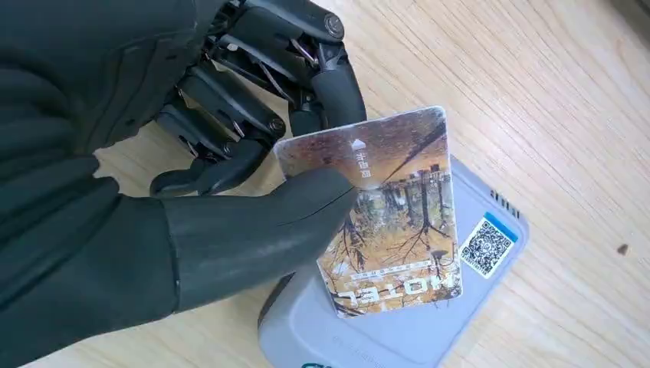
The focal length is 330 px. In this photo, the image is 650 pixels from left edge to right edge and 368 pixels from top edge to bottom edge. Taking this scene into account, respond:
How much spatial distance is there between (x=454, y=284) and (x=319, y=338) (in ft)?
0.226

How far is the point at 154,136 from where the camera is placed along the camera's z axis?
0.165 meters

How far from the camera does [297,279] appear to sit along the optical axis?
0.155 meters

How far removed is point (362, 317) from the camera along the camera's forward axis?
16.0 centimetres

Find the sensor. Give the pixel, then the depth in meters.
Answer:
(429, 330), 0.167 meters

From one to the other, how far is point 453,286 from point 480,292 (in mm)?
24

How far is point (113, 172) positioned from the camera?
0.163 m

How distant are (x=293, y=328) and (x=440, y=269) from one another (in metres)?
0.074

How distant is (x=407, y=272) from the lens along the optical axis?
15.7 centimetres

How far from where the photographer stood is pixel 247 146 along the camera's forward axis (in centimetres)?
15.8

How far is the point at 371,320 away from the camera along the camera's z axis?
161 mm

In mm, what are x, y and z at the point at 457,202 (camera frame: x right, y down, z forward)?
(65, 8, 162)

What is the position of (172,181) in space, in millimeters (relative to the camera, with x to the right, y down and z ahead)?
(-69, -2, 152)

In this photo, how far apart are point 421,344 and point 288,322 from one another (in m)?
0.069

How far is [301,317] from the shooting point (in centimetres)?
15.3
